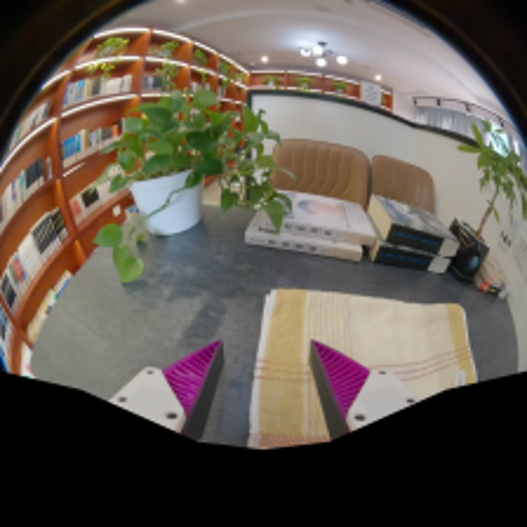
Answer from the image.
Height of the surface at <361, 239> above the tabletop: 36 mm.
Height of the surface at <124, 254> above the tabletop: 46 mm.
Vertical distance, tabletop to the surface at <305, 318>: 20 mm.
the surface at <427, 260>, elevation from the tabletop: 24 mm.
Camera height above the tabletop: 217 mm.
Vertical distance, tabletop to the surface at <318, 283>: 0 mm.
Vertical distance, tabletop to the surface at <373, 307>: 17 mm.
